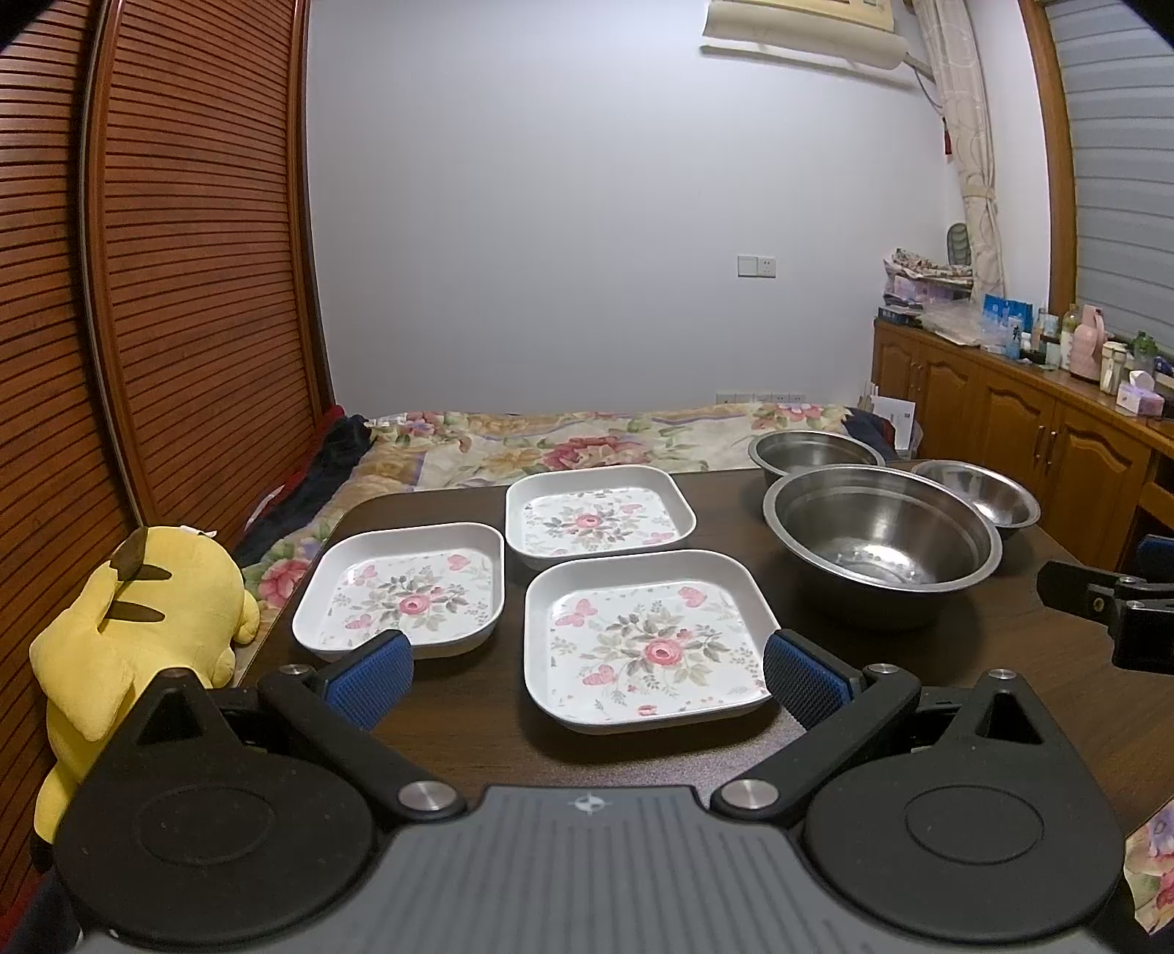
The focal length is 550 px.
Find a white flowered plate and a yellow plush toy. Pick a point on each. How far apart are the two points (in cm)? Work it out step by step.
White flowered plate: pixel (642, 641), depth ≈ 33.3 cm
Yellow plush toy: pixel (169, 601), depth ≈ 55.2 cm
Difference in the image plane ≈ 59.2 cm
Depth difference = 55.2 - 33.3 = 21.9 cm
Distance = sqrt(difference in the image plane^2 + depth difference^2) = sqrt(59.2^2 + 21.9^2) = 63.1 cm
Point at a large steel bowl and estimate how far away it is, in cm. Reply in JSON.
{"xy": [878, 544], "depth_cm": 40.3}
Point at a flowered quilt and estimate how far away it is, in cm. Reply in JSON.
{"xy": [425, 448], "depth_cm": 138.9}
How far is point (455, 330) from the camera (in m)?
2.206
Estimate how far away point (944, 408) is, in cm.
174.8
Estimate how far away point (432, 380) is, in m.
2.297
